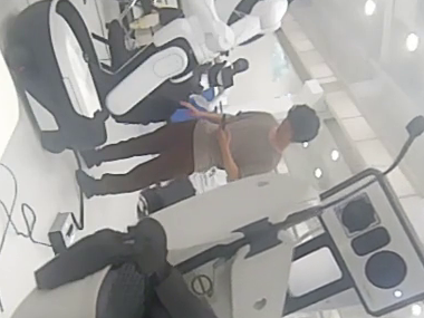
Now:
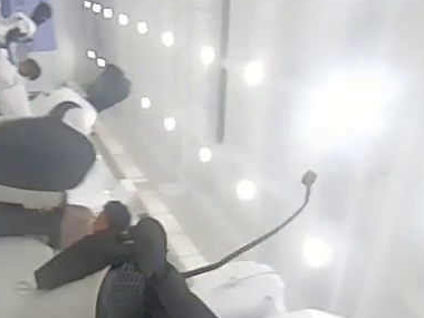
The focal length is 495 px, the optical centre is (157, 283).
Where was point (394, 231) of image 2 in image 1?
out of view
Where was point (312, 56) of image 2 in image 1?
out of view
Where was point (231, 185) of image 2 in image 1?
out of view
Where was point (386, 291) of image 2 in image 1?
out of view
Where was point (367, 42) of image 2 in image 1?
out of view
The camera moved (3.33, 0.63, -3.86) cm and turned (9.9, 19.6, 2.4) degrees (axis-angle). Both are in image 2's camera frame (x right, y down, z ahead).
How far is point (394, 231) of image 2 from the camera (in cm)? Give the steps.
Same point in image 1: out of view, so can't triangulate
Depth ≈ 424.3 cm
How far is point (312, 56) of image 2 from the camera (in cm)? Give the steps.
Same point in image 1: out of view, so can't triangulate
Depth ≈ 468.6 cm
